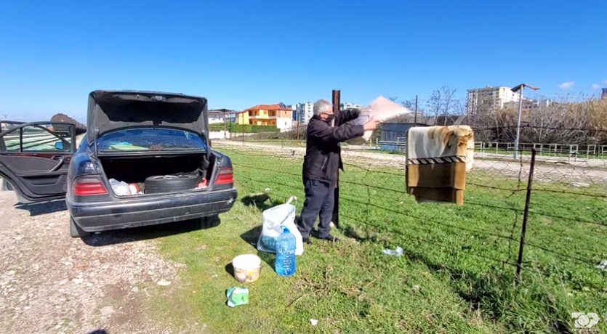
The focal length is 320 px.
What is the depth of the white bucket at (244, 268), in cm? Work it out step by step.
Edges: (231, 264), (260, 264)
True span: about 26.4 cm
Apparent span = 260 - 231 = 29 px
Depth = focal length * true span / apparent span = 320 * 26.4 / 29 = 291.3 cm
